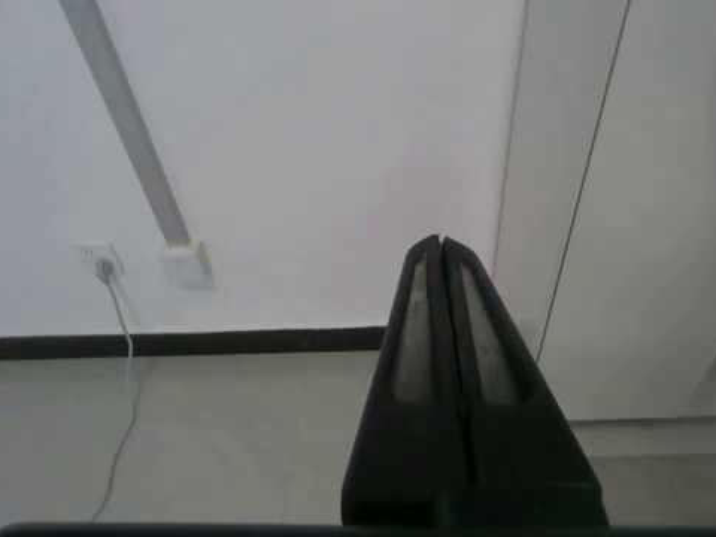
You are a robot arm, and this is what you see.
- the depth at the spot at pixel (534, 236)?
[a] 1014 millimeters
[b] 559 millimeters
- b
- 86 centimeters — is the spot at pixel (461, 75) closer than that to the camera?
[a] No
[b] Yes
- b
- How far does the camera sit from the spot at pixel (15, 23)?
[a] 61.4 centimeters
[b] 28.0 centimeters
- a
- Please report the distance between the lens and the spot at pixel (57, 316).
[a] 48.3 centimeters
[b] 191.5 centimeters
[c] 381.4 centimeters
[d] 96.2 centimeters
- d
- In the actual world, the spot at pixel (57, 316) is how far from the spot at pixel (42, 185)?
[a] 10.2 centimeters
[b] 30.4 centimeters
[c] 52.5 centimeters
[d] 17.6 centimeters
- b
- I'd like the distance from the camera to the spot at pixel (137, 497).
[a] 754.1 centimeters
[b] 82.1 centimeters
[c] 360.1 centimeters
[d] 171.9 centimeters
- b
